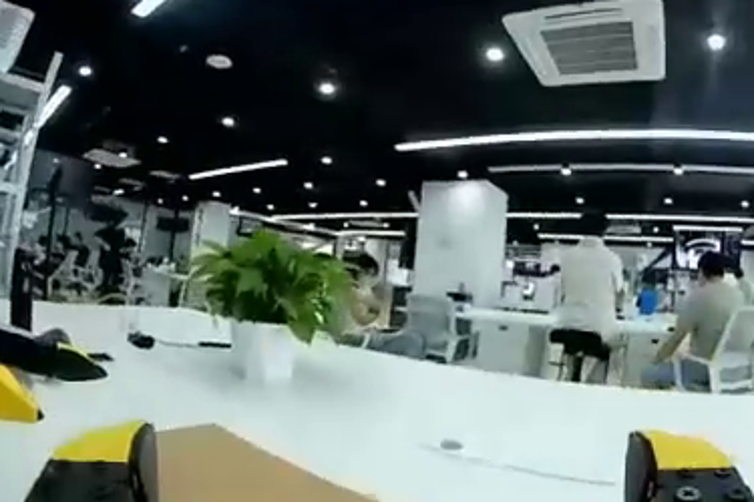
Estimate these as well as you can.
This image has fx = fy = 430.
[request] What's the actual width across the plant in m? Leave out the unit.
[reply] 0.170
